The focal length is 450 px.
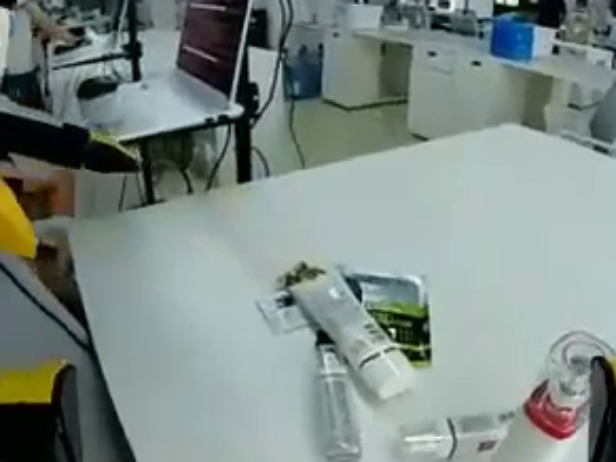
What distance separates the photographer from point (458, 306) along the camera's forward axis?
1.629 feet

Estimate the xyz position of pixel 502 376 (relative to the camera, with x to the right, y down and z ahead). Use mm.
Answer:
(189, 150, 397)

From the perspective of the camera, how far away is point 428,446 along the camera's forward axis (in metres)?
0.319

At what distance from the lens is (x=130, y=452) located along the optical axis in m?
0.328

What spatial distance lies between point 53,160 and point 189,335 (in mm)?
246

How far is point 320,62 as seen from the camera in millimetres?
3983

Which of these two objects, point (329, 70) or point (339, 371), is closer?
point (339, 371)

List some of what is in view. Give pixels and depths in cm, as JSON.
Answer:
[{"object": "pump bottle", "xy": [530, 446], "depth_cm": 22.1}, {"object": "monitor", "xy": [216, 26], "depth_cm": 75.0}]

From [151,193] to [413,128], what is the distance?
2.050 meters

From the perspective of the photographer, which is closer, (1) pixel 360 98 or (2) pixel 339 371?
(2) pixel 339 371

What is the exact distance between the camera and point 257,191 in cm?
76.4

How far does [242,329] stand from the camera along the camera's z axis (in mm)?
468

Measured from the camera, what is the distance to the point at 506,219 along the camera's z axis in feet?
2.224

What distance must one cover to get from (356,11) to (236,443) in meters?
3.792

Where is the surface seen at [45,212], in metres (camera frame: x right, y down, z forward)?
(-0.984, -0.036, 1.466)

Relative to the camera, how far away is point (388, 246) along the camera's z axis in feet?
2.008

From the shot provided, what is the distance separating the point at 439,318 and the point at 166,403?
30.0 centimetres
